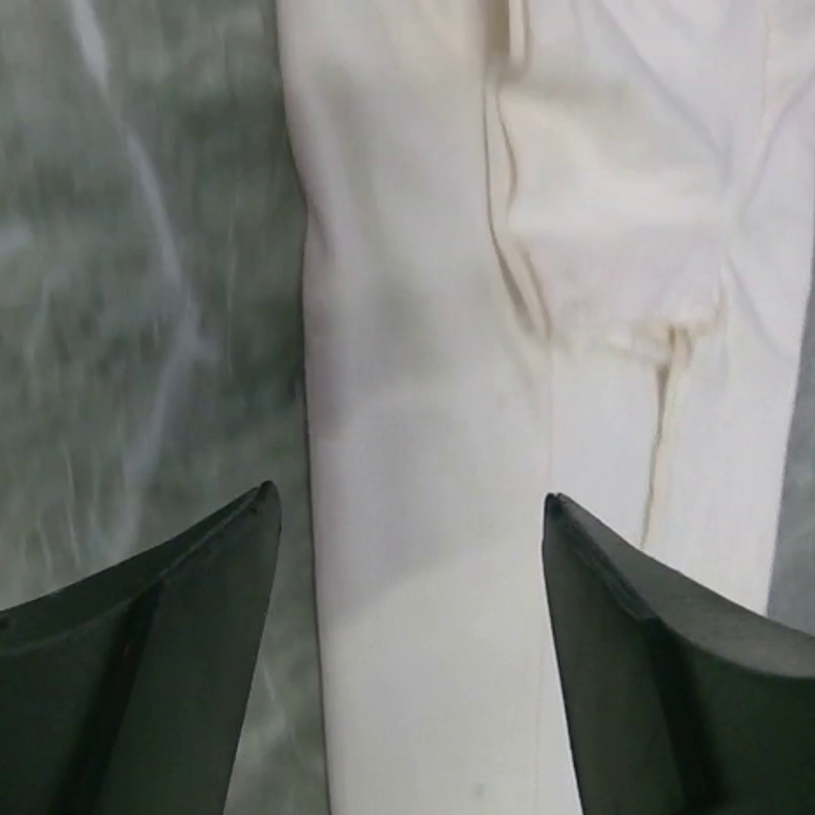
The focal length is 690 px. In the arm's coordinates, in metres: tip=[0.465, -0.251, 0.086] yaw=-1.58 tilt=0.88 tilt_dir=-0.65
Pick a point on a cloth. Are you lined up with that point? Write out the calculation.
Cloth: at (557, 270)
Where the gripper would land if lowered straight down: (284, 443)
Gap right in the image ≈ 0.106 m
Gap up in the image ≈ 0.051 m
Image right, in the arm's axes = (cos(yaw), sin(yaw)) = (cos(-1.58), sin(-1.58)) = (-0.009, -1.000)
Image up, in the arm's axes = (-sin(yaw), cos(yaw)) = (1.000, -0.009)
Move = gap right * image right + gap up * image up = 0.106 * (-0.009, -1.000) + 0.051 * (1.000, -0.009) = (0.050, -0.106) m
Target = tip + move = (0.465, -0.251) + (0.050, -0.106) = (0.515, -0.357) m
Distance to move = sqrt(0.050^2 + (-0.106)^2) = 0.117 m
Lined up (within 0.02 m)? 0.117 >= 0.02, so no
